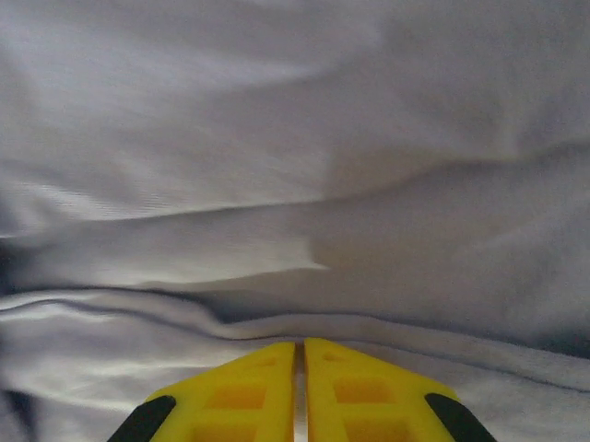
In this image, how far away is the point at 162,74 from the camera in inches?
3.04

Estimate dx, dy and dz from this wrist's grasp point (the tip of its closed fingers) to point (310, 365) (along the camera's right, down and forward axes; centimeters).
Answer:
(0.2, -0.5, -1.8)

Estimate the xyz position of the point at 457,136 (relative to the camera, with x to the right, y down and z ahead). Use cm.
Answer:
(3.4, -1.8, 7.7)

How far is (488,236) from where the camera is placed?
0.270ft

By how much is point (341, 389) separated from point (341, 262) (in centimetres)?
2.8

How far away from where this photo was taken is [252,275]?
89mm

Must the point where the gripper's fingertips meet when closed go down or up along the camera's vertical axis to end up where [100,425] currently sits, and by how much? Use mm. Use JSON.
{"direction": "down", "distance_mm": 30}

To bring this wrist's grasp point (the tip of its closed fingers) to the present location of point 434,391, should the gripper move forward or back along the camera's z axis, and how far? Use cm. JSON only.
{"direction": "back", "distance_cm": 2.9}

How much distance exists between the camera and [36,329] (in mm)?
103

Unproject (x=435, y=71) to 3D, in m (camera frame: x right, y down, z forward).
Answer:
(0.028, -0.031, 0.073)

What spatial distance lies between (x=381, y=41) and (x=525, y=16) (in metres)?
0.027

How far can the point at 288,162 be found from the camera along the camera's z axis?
0.263 feet

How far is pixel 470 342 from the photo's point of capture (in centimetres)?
8.7

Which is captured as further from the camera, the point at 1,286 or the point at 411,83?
the point at 1,286

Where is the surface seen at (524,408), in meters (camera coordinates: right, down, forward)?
(0.058, 0.048, 0.090)

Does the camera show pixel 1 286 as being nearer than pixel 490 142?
No

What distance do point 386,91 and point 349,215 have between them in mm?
28

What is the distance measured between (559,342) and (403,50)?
0.082 meters

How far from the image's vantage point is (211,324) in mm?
95

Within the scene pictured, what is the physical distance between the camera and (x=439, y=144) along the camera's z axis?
7.7 centimetres

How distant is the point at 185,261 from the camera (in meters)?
0.090

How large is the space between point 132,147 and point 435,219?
2.80 inches

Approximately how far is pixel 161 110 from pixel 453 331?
88 mm

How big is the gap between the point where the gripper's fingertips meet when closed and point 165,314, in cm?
3.8

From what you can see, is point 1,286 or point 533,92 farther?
point 1,286
